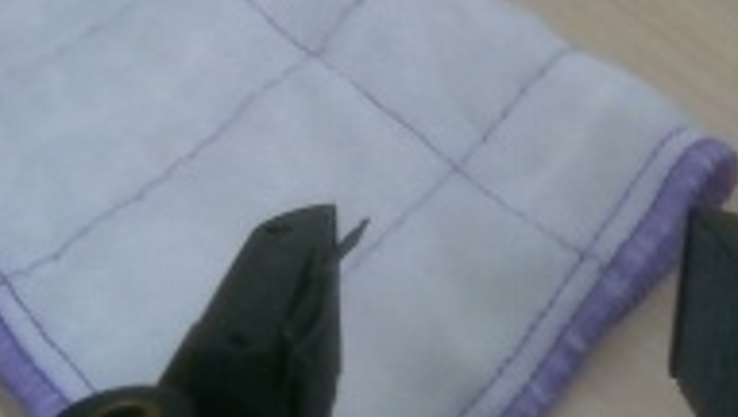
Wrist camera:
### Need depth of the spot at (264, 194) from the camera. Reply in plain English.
The camera is separated from the spot at (264, 194) by 7.2 in.

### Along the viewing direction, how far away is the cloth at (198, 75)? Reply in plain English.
From the look of it, the cloth at (198, 75) is 8.0 in from the camera.

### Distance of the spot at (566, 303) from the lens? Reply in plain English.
The distance from the camera to the spot at (566, 303) is 6.4 in.

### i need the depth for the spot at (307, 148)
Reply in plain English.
The camera is separated from the spot at (307, 148) by 7.5 in.

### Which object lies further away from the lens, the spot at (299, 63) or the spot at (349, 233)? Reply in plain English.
As for the spot at (299, 63) and the spot at (349, 233), the farther away is the spot at (299, 63).

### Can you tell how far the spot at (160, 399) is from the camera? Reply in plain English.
Along the camera's viewing axis, the spot at (160, 399) is 2.8 in out.

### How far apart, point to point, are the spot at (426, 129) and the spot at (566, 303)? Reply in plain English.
The direct distance between the spot at (426, 129) and the spot at (566, 303) works out to 2.1 in.

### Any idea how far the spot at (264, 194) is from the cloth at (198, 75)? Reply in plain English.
Taking depth into account, the spot at (264, 194) and the cloth at (198, 75) are 1.6 in apart.

